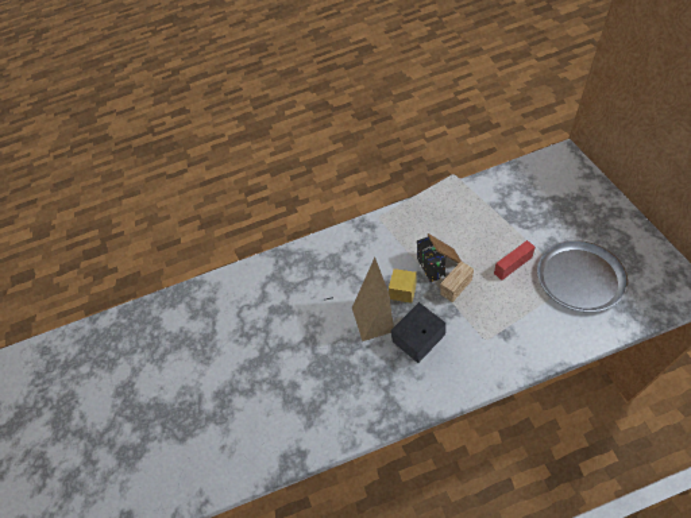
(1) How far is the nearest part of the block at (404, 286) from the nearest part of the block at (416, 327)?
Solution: approximately 3.4 cm
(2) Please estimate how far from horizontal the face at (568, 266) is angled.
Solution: approximately 0°
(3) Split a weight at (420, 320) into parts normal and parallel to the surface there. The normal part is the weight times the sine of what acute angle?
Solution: approximately 90°
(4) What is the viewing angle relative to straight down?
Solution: approximately 35°
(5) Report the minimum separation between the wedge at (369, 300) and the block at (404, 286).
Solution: approximately 1.7 cm
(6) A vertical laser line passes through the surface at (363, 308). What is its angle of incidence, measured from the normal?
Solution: approximately 67°
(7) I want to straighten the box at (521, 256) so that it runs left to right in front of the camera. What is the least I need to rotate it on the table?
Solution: approximately 35°
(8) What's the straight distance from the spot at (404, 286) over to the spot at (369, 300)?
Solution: approximately 10.2 cm
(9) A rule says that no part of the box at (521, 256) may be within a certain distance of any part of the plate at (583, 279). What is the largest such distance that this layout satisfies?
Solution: approximately 1.8 cm
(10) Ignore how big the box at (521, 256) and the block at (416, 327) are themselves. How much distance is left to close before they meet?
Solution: approximately 19.3 cm
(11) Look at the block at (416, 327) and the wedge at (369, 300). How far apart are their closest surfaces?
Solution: approximately 1.3 cm
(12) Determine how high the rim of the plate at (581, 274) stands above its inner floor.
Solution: approximately 1.5 cm
